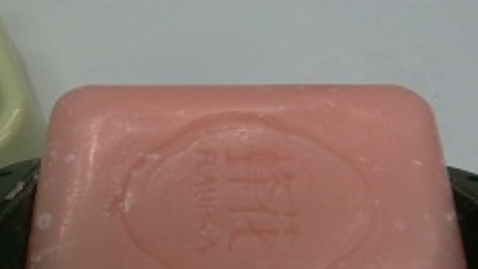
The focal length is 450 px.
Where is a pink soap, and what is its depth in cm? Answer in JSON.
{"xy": [245, 243], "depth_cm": 7.4}
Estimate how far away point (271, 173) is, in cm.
7.8
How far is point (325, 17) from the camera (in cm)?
20.3
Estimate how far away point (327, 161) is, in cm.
7.9
